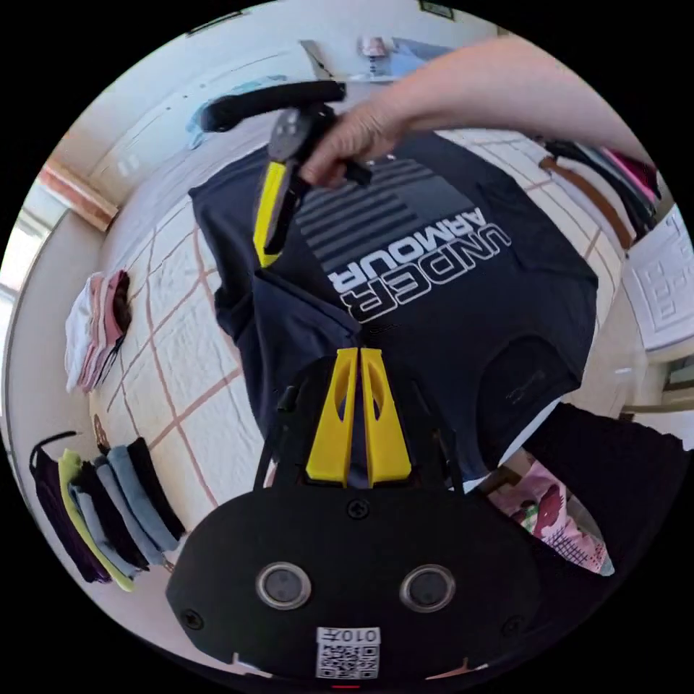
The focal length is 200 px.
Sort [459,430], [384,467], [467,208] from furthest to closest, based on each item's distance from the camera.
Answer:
[467,208]
[459,430]
[384,467]

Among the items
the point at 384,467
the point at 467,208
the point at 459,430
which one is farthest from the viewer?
the point at 467,208

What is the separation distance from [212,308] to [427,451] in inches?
12.09

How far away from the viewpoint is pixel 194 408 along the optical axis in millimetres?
230

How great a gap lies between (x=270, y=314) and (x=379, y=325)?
122mm

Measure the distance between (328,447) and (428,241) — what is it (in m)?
0.248

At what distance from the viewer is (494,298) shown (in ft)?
0.626

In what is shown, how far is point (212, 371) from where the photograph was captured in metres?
0.233

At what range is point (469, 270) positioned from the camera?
20.1cm

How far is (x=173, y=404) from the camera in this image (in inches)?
9.37

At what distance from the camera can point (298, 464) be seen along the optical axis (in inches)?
2.47

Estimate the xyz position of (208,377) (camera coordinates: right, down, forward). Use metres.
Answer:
(-0.189, 0.032, 0.233)

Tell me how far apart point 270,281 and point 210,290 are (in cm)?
11.7

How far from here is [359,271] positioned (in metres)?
0.221

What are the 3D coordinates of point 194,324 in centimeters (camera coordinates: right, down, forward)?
(-23.2, -4.4, 25.0)

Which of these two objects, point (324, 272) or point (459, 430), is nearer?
point (459, 430)

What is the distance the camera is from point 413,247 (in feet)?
0.711

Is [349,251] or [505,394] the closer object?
[505,394]

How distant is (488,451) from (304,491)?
0.688 feet

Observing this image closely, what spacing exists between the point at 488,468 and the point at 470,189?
0.393m

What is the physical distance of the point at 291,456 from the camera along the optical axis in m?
0.065

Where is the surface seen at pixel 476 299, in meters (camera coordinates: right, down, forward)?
(0.141, -0.060, 0.194)
